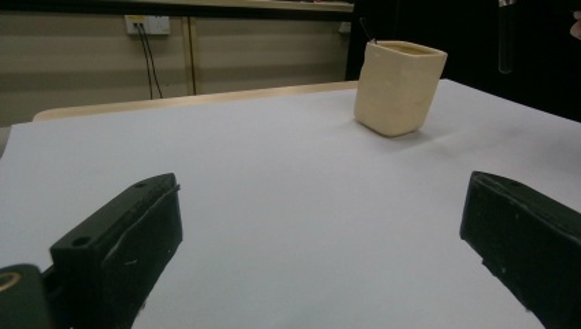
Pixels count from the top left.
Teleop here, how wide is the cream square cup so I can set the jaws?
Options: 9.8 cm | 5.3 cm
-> 9.8 cm
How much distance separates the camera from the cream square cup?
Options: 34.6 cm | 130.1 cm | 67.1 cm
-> 34.6 cm
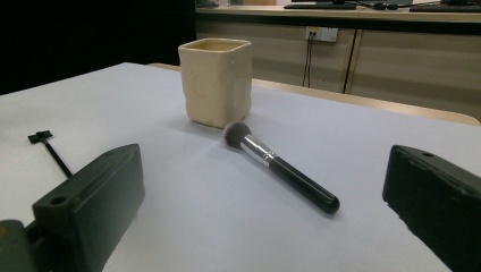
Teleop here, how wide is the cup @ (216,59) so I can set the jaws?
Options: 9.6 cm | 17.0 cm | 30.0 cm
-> 9.6 cm
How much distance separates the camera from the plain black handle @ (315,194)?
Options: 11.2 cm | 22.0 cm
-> 22.0 cm
